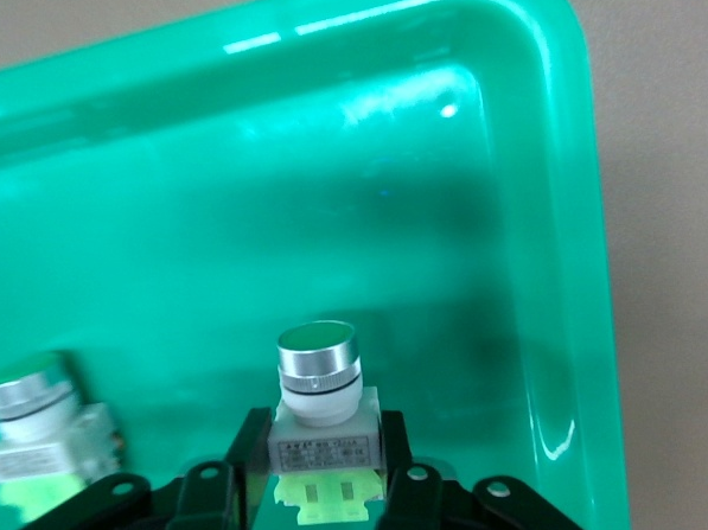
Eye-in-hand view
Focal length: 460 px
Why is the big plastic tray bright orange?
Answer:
It isn't orange; the tray is green.
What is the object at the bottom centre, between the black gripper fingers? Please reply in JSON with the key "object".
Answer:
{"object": "push button switch"}
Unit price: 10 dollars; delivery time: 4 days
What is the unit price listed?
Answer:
10 dollars
Which lies at the greater depth: the spot at pixel (536, 29) or the spot at pixel (662, 224)?
Answer:
spot at pixel (662, 224)
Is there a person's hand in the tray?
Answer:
No, there isn't.
